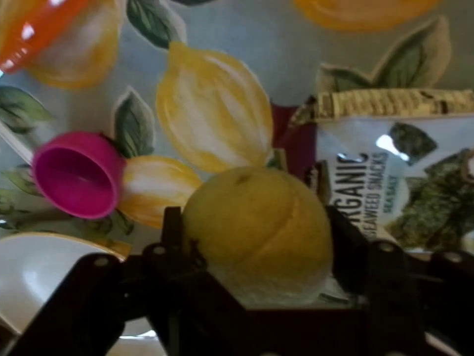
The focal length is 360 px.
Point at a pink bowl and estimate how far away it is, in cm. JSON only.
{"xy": [78, 164], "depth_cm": 25.5}
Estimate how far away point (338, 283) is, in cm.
14.1
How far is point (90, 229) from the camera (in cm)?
30.9
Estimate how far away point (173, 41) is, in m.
0.200
